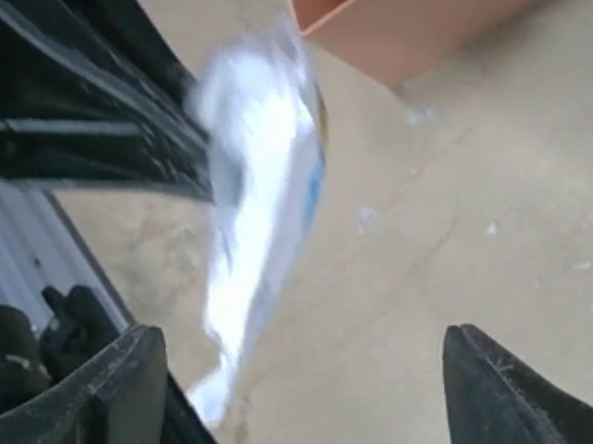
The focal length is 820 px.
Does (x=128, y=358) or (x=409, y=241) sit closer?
(x=128, y=358)

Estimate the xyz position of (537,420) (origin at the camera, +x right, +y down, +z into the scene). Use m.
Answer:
(0.029, 0.024, 0.096)

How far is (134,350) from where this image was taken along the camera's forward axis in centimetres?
12.5

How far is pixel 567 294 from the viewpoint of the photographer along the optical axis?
0.409 m

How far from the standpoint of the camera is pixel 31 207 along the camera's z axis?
0.725 meters

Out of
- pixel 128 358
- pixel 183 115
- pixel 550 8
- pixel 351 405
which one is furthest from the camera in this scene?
pixel 351 405

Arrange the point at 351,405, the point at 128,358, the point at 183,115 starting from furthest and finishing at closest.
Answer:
1. the point at 351,405
2. the point at 183,115
3. the point at 128,358

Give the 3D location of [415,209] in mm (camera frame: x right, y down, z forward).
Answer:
(69, -7, 477)

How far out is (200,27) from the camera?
63.3cm

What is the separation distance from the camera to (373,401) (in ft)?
1.534

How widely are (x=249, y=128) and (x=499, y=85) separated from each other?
11.23 inches

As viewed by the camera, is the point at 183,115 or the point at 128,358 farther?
the point at 183,115

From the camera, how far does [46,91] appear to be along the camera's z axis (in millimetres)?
240

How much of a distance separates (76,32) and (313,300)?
0.311 metres

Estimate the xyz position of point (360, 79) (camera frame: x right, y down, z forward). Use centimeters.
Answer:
(4.1, -9.0, 52.3)

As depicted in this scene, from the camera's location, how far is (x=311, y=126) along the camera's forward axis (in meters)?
0.177

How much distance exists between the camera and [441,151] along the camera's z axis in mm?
474

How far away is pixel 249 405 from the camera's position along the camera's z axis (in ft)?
1.725

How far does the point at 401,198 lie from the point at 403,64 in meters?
0.078

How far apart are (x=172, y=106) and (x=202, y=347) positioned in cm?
34.8

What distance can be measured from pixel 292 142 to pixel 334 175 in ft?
1.130

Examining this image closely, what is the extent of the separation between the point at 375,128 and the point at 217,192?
0.952 ft

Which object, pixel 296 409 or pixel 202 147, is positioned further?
pixel 296 409
